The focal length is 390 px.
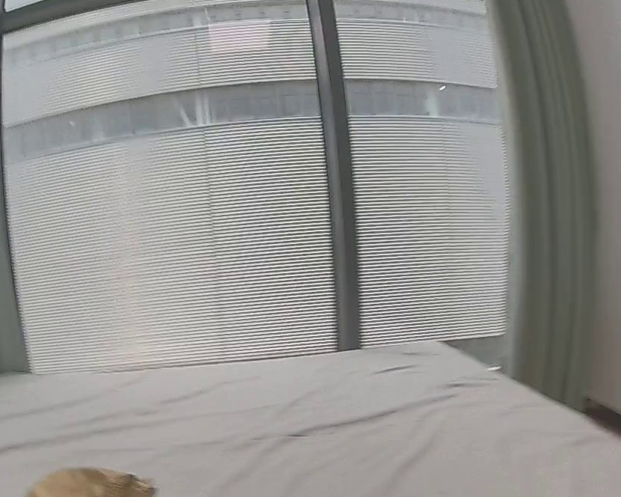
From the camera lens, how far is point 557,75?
5.202 feet

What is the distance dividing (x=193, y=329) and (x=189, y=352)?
9.9 centimetres

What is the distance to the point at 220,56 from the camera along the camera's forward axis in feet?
5.264

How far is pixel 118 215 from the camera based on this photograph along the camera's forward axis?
148.4 cm

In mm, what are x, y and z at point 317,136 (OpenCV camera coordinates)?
(36, -471, 1662)

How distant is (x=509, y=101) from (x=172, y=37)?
1417 mm

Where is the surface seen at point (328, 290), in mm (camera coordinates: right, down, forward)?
(75, 172, 1641)

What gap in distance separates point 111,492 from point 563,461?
31.46 inches

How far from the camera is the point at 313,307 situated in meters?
1.624

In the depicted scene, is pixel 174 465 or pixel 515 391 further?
pixel 515 391

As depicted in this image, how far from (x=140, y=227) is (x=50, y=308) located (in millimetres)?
519

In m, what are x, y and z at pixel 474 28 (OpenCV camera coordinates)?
(0.784, -1.048, 1.736)

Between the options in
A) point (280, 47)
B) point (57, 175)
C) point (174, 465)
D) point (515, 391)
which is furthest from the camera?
point (280, 47)

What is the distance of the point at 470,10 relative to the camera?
1.760 meters

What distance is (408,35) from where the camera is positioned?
65.70 inches

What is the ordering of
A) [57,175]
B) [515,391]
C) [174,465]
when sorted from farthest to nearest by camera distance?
[57,175] → [515,391] → [174,465]

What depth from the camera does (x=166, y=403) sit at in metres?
0.976

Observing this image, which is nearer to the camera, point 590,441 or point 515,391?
point 590,441

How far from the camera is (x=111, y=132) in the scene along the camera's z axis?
59.18 inches

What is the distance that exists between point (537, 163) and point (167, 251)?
61.30 inches

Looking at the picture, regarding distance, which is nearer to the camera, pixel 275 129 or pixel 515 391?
pixel 515 391

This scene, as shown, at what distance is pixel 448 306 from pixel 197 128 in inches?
49.90

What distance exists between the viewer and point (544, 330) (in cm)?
152.2
